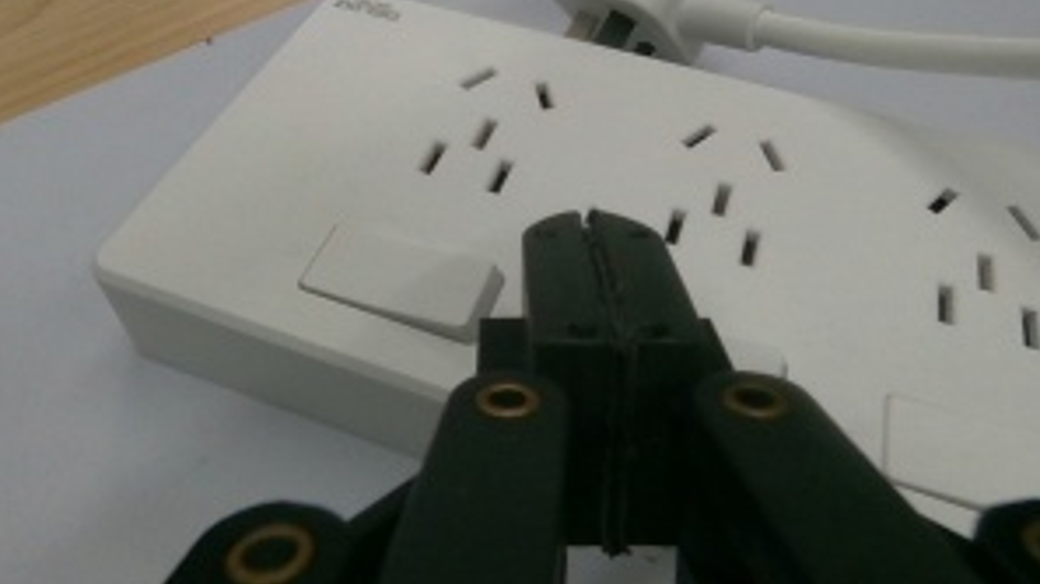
Prompt: If the rocker switch is struck on the side facing toward the power strip, which way does it get knocked from the camera's view, right or left?
Options: right | left
Response: left

Prompt: If I tell a helper to swap the rocker switch with the power strip, in which direction would they carry the power strip across the image, right or left?
Options: left | right
Response: left

